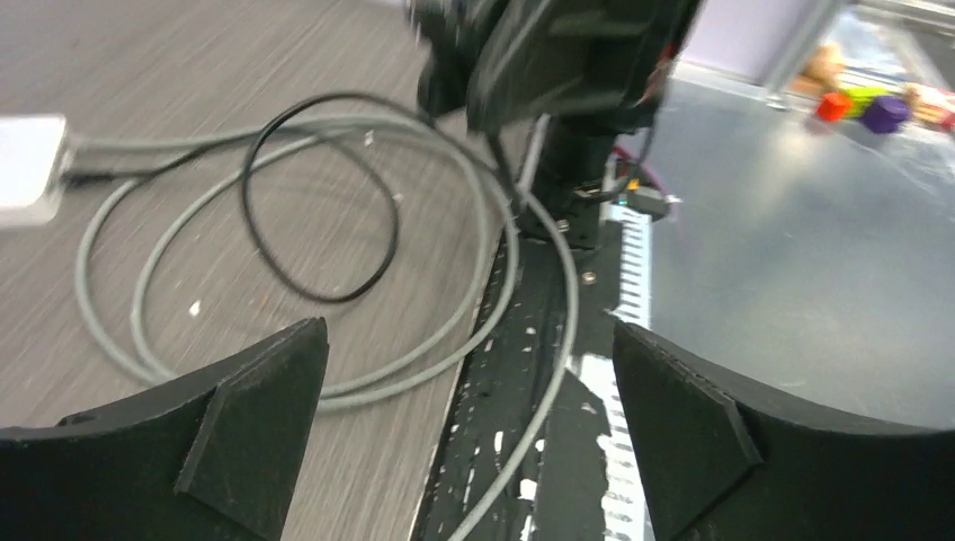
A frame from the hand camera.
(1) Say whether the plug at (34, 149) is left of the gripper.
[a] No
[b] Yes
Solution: [b]
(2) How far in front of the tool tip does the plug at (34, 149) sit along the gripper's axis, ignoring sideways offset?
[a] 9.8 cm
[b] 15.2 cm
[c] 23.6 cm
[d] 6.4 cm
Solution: [c]
